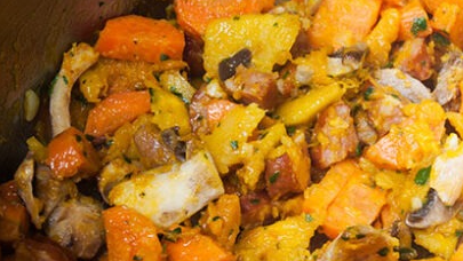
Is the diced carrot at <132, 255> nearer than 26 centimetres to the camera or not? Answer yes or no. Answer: No
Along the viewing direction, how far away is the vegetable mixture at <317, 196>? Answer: The depth of the vegetable mixture at <317, 196> is 49.7 centimetres.
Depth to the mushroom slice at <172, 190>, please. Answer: The z-distance from the camera to the mushroom slice at <172, 190> is 47.6 centimetres.
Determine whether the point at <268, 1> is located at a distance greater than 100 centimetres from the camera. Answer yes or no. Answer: No
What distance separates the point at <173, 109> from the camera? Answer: Relative to the camera, the point at <173, 109> sits at a depth of 51.2 centimetres.
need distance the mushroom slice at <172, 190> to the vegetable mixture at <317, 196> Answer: Between the mushroom slice at <172, 190> and the vegetable mixture at <317, 196>, the distance is 5.1 centimetres.
